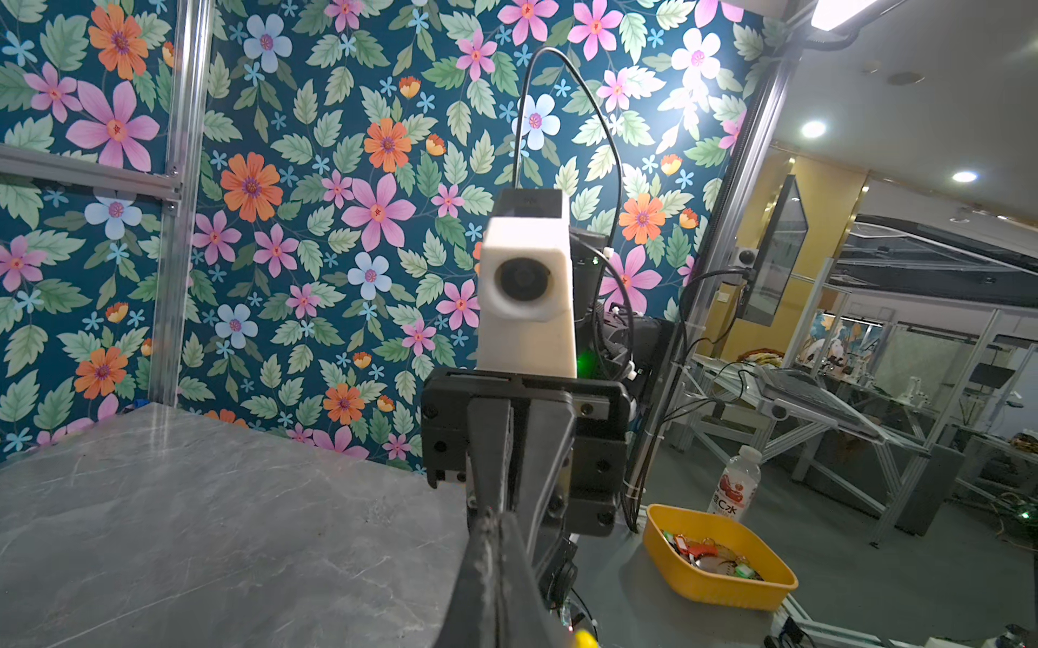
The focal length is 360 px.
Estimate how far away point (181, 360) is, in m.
0.773
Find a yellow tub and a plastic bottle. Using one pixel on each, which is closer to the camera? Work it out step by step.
Yellow tub: at (714, 589), depth ≈ 60.2 cm
Plastic bottle: at (733, 488), depth ≈ 79.4 cm
Comparison: 60.2 < 79.4
Closer to the camera: yellow tub
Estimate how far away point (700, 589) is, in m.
0.601
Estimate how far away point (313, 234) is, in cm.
72.6
